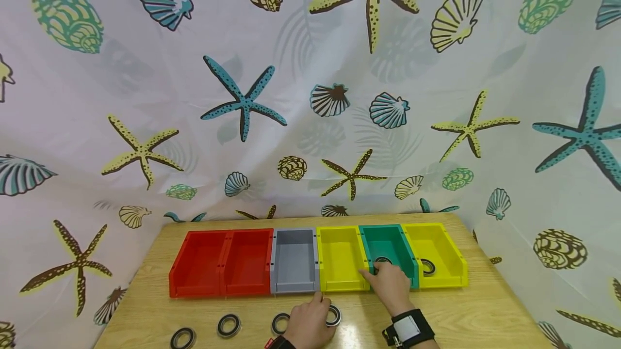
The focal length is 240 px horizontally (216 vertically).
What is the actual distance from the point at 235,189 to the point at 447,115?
0.598 m

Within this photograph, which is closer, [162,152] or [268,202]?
[162,152]

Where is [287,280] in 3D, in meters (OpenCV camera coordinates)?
(-0.057, 0.310, 0.637)

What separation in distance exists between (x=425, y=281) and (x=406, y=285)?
0.404 feet

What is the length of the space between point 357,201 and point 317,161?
0.224m

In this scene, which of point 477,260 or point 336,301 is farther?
point 477,260

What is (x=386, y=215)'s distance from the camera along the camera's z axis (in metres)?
0.835

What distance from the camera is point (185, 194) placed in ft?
2.401

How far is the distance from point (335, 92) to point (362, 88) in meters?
0.064

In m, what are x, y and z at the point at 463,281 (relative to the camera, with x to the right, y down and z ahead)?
(0.382, 0.297, 0.604)

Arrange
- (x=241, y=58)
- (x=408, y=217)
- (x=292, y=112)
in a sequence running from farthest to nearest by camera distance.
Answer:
(x=408, y=217) → (x=292, y=112) → (x=241, y=58)

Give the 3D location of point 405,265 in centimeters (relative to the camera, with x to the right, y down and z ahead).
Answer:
(26.8, 28.3, 68.1)

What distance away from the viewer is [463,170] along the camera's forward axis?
723 mm

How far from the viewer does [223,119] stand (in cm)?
57.6

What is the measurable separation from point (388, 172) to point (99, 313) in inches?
31.74

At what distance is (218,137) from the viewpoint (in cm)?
61.1

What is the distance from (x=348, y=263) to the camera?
0.691 metres

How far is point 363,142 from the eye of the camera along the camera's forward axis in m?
0.629

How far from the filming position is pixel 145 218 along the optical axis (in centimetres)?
70.8

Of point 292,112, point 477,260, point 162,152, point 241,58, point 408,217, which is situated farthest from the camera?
point 408,217

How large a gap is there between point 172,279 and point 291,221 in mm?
377

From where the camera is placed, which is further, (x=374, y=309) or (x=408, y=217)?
(x=408, y=217)

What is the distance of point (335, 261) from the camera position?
0.699 meters
